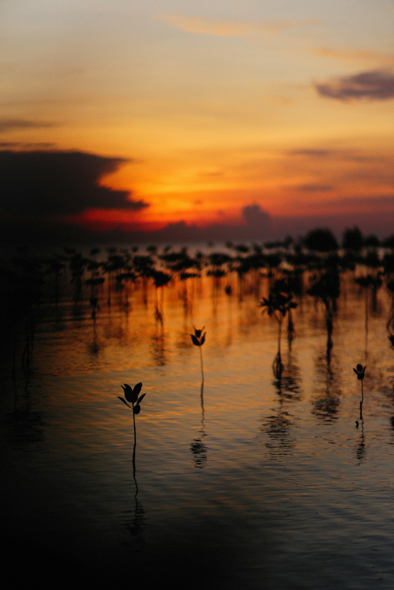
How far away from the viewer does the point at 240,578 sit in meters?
9.16

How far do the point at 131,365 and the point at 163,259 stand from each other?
47505 millimetres

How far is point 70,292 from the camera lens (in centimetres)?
5791

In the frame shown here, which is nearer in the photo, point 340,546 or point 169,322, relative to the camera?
point 340,546

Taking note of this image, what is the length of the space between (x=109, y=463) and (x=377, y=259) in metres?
63.1

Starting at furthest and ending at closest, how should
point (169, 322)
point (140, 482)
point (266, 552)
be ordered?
point (169, 322) → point (140, 482) → point (266, 552)

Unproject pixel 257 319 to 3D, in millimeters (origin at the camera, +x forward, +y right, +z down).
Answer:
(40000, 3626, 1443)

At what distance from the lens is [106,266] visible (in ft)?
197

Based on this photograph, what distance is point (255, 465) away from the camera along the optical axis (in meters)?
13.7

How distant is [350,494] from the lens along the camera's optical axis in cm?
1202

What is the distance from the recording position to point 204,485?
41.2 feet

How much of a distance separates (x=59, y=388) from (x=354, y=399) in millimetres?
9126

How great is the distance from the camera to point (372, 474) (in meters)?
13.0

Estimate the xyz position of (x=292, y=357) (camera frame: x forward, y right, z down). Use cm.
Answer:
(2714, 386, 252)

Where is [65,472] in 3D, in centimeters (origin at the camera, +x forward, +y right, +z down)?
(1326, -259, 351)

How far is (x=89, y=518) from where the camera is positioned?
11.1 metres

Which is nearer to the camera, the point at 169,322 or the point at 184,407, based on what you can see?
the point at 184,407

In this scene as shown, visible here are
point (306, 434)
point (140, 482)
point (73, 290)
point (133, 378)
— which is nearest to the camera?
point (140, 482)

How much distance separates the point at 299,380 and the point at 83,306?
26326 millimetres

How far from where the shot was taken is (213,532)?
419 inches

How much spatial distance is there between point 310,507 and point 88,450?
544cm

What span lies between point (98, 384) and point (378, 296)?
40.2 metres

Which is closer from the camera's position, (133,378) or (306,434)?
(306,434)
